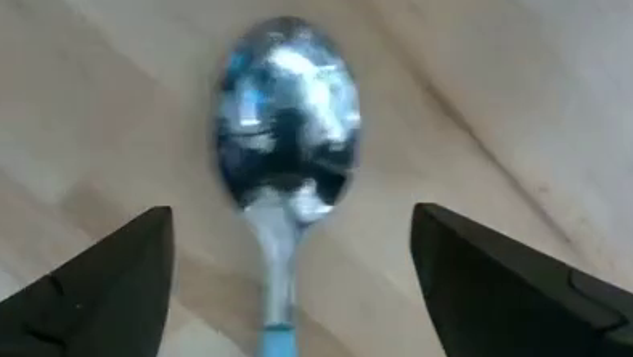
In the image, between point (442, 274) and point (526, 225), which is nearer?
point (442, 274)

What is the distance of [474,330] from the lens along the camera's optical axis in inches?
3.48

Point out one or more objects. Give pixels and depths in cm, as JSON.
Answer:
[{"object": "spoon", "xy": [283, 164], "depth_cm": 10.9}]

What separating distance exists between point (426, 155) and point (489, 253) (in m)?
0.039

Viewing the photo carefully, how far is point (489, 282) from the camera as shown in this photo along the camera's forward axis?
3.27 inches

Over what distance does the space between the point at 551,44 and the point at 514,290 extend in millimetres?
57

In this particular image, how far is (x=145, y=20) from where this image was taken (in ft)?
0.338

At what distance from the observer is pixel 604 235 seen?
0.436 feet

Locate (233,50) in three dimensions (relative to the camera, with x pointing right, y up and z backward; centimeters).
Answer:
(-1.7, 2.6, -10.6)

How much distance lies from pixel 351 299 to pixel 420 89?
0.059 metres

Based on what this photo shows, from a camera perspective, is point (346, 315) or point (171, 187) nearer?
point (171, 187)

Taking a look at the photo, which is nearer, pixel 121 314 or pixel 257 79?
pixel 121 314

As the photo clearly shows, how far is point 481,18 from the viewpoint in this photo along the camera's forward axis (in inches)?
4.19

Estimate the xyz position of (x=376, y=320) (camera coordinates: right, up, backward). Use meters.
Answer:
(0.015, -0.037, -0.144)

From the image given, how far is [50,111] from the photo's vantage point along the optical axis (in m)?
0.112

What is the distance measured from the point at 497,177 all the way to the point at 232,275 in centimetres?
6.8

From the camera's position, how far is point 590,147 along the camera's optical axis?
12.1 cm

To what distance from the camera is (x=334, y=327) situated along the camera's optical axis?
14.5cm
